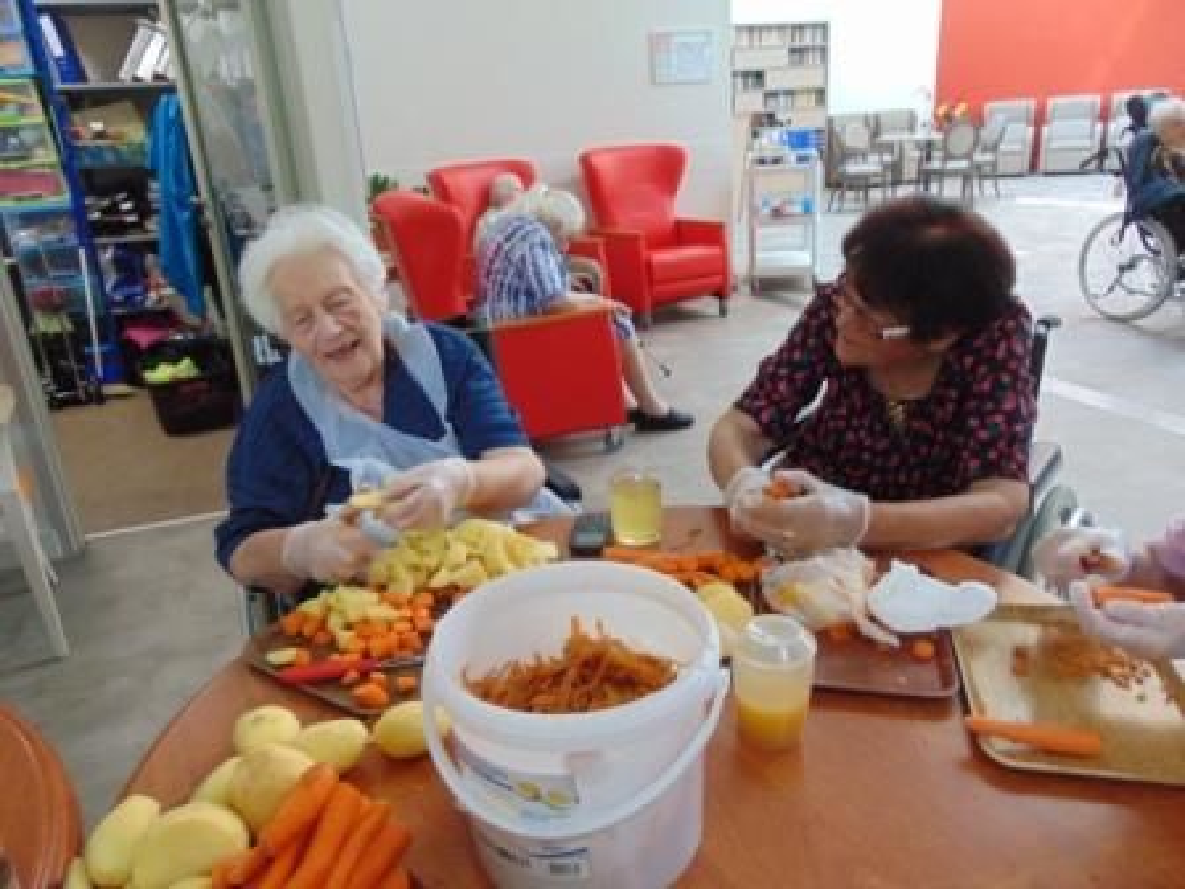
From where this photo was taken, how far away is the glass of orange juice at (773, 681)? About 113.2 centimeters
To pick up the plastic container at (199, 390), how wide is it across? About 32.5 centimeters
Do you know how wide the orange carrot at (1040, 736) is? About 2.2 centimeters
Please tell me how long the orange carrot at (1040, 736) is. About 12.8 centimeters
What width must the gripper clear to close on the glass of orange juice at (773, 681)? About 7.3 centimeters
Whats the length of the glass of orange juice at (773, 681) About 12.8 centimeters
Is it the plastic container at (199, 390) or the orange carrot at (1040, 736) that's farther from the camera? The plastic container
